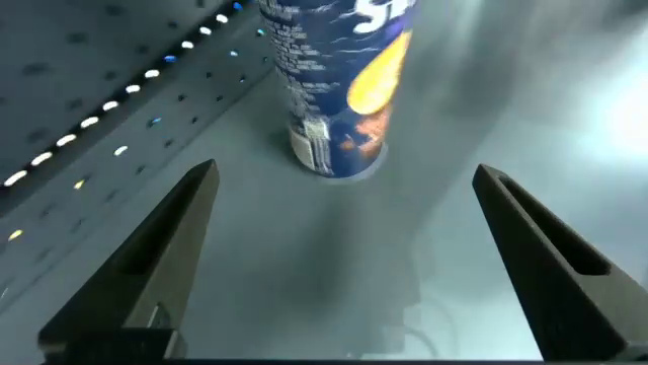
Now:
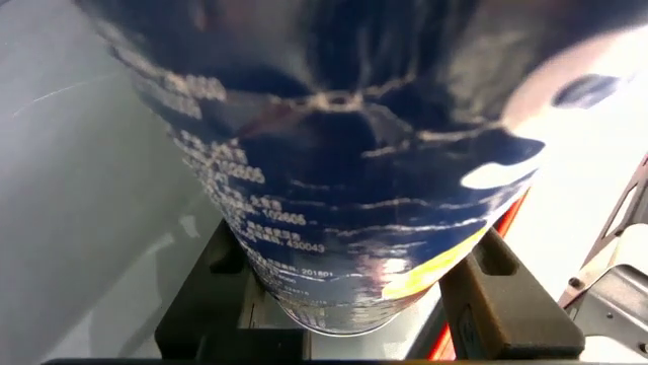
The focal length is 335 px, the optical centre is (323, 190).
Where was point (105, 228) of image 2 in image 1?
[382, 247]
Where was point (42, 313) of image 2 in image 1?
[353, 304]
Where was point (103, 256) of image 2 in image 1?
[386, 266]
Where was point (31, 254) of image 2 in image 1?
[337, 264]
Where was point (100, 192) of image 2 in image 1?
[373, 222]
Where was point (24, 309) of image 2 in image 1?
[342, 300]
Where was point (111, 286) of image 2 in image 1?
[396, 287]
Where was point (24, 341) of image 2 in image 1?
[347, 321]
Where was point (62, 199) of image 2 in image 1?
[348, 227]
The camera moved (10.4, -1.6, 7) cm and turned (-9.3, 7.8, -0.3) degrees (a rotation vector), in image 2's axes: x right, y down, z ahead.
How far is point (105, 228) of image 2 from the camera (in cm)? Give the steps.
In image 1: (382, 247)
Lens distortion: small
Without the rotation = (382, 247) rotated by (9.3, -7.8, 0.3) degrees = (335, 192)
Shift in x = 335 - 105 = 230 px
Pixels from centre = 335 - 323 = 12 px
Depth = (focal length * move right - pixels from centre * move ahead) / shift = (335 * 10.4 - 12 * 7) / 230 = (3484 - 84) / 230 = 3400 / 230 = 14.8 cm
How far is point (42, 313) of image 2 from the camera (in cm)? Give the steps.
In image 1: (353, 304)
Lens distortion: small
Without the rotation = (353, 304) rotated by (9.3, -7.8, 0.3) degrees = (306, 246)
Shift in x = 306 - 42 = 264 px
Pixels from centre = 306 - 323 = -17 px
Depth = (focal length * move right - pixels from centre * move ahead) / shift = (335 * 10.4 - (-17) * 7) / 264 = (3484 - (-119)) / 264 = 3603 / 264 = 13.6 cm
